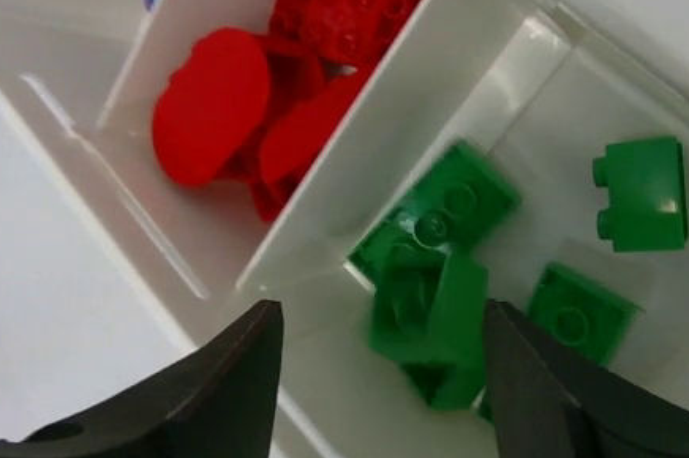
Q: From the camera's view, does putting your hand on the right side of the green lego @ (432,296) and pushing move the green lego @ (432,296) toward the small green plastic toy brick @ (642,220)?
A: no
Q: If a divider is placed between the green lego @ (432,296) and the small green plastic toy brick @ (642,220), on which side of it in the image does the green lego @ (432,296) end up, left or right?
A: left
